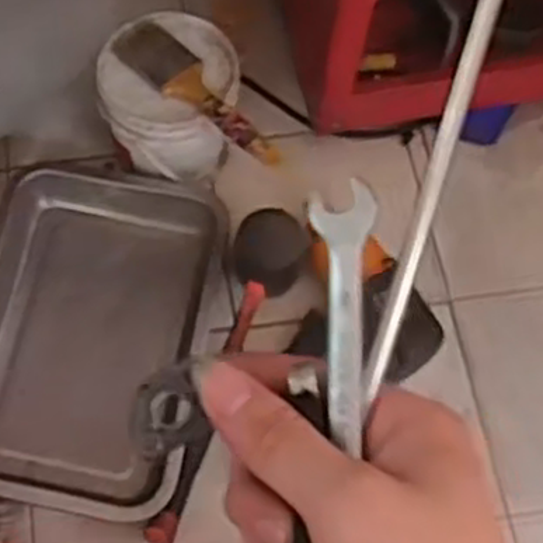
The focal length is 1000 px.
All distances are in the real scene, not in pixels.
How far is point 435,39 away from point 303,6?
14.3 centimetres

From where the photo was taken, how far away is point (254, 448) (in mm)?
299

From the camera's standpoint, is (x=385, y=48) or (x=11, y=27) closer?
(x=11, y=27)

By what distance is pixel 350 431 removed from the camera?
311mm

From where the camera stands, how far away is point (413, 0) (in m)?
1.020

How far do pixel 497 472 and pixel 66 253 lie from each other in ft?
1.437

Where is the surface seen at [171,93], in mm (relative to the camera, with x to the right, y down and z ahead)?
(-89, -159, 881)

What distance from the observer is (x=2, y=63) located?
729mm

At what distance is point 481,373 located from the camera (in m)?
0.929

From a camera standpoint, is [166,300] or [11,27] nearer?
[11,27]

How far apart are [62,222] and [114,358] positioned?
0.467 feet

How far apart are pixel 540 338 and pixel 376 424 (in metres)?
0.669

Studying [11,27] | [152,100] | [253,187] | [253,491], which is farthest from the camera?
[253,187]

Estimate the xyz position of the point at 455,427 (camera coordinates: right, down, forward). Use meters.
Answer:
(0.056, 0.048, 0.314)

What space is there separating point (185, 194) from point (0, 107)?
0.224 metres

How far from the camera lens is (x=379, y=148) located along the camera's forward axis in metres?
1.032

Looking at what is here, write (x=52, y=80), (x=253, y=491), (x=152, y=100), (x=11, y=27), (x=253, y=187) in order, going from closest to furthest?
(x=253, y=491)
(x=11, y=27)
(x=52, y=80)
(x=152, y=100)
(x=253, y=187)

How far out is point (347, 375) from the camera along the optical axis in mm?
312

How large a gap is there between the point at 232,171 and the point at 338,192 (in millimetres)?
107

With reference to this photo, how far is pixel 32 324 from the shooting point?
90.1 centimetres

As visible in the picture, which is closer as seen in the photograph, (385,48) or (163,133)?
(163,133)

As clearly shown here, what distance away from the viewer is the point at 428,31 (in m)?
0.999

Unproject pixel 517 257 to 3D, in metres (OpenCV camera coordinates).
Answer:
(0.234, -0.014, 0.981)
